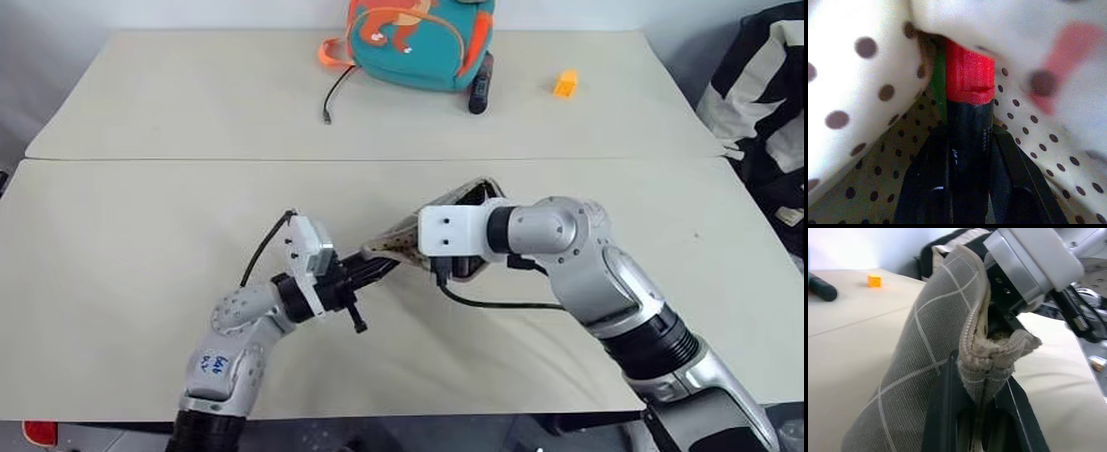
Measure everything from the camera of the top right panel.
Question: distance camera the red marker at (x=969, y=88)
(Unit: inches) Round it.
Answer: 3in

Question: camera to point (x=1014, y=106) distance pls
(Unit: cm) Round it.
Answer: 10cm

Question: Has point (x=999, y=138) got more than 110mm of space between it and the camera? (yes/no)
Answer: no

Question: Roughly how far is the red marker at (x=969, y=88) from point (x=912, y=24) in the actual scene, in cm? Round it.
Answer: 3cm

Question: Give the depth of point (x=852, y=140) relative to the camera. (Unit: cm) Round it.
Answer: 6cm

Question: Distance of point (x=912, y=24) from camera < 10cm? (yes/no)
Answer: yes

